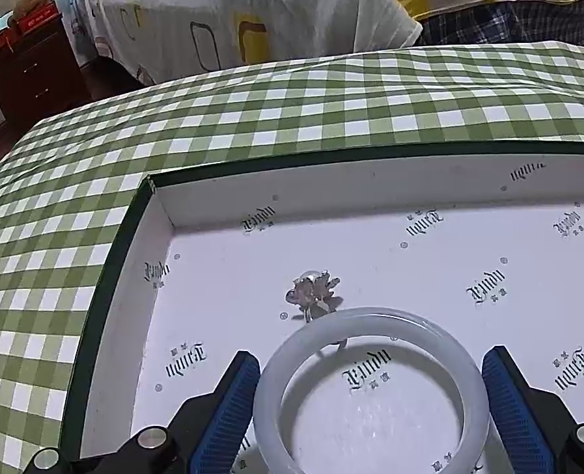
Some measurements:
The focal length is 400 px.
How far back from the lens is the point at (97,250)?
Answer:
The point at (97,250) sits about 211 mm away.
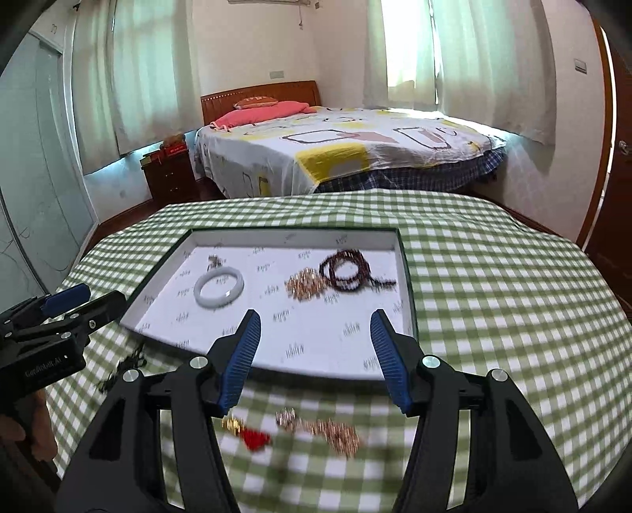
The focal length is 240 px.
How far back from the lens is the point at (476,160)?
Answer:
The point at (476,160) sits about 993 mm away.
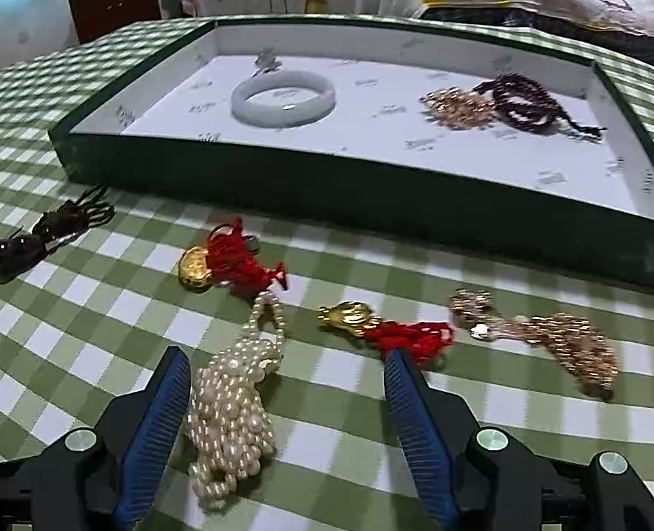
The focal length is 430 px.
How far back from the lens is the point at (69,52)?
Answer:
The point at (69,52) sits about 448 mm away.
